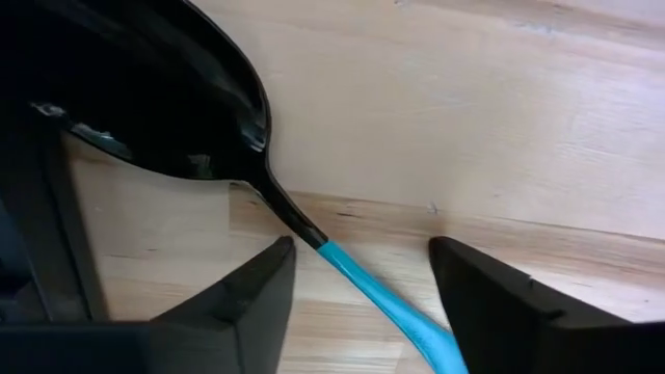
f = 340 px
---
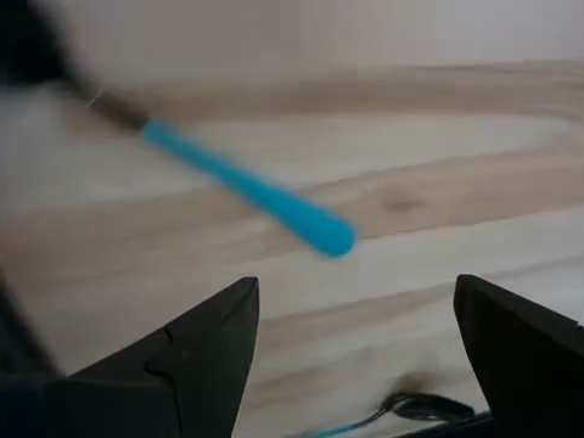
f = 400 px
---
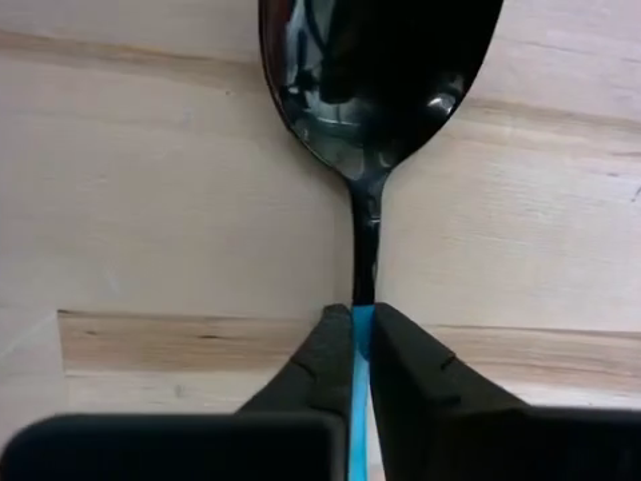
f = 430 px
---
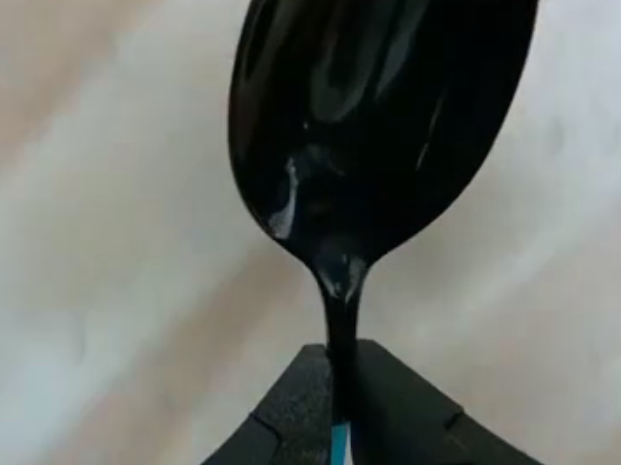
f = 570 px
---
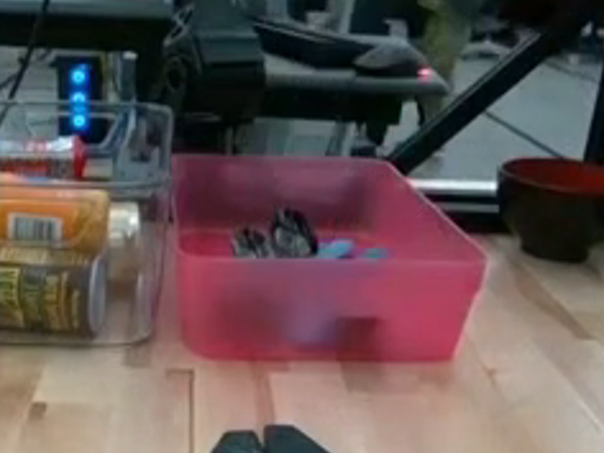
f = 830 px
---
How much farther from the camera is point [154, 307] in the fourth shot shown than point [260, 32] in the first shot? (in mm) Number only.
39
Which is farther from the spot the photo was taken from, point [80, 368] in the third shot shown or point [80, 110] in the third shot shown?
point [80, 368] in the third shot shown
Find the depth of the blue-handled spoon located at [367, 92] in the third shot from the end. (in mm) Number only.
82
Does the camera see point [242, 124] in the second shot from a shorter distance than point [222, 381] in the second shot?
Nope.
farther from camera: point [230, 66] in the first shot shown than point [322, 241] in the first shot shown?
Nope.
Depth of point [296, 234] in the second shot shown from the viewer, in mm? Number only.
200
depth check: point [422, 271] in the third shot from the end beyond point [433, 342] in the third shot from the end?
Yep.
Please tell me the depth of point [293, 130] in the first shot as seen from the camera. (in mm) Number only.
90
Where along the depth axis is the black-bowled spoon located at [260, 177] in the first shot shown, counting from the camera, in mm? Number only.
92
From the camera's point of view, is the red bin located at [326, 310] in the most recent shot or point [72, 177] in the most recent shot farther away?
point [72, 177] in the most recent shot
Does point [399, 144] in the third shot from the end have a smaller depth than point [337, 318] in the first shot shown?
Yep.
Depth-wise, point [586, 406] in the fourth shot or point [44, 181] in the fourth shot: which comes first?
point [44, 181] in the fourth shot
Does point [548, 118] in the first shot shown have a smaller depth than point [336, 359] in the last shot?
Yep.
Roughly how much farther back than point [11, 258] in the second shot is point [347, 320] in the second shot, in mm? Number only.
73
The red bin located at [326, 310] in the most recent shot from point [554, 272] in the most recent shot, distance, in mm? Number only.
267
